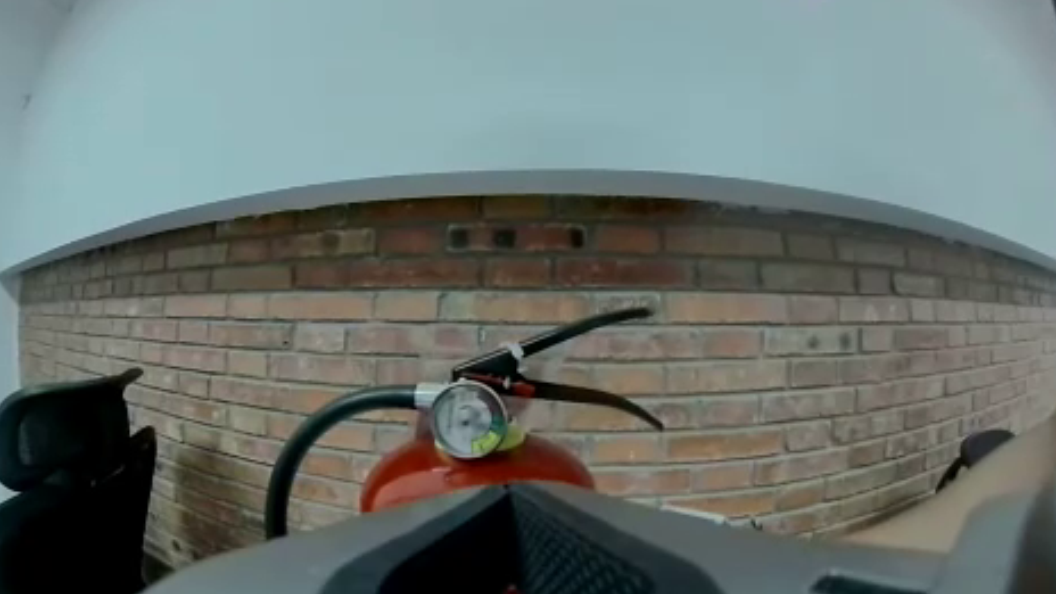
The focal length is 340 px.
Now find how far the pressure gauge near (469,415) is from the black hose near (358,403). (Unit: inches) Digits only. 3
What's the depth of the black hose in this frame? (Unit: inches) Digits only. 7
